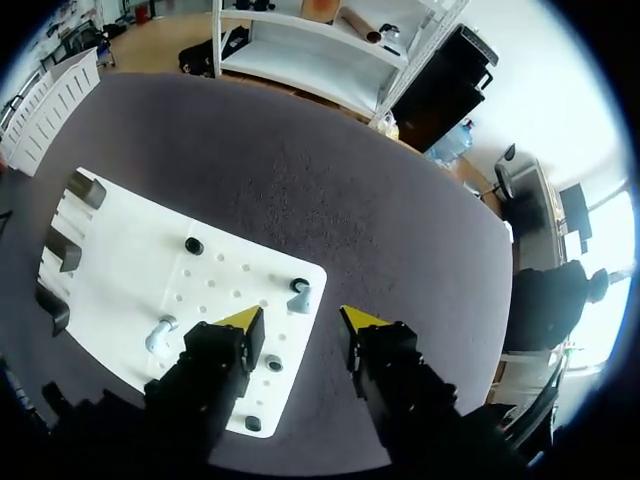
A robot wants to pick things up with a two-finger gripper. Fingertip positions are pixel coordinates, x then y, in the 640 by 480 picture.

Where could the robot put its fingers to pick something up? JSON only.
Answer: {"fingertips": [[147, 327], [185, 335]]}

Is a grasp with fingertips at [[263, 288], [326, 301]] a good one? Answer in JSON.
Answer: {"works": true}

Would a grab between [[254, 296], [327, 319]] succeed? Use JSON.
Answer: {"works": true}

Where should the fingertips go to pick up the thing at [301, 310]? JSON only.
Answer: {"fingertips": [[271, 294], [317, 301]]}

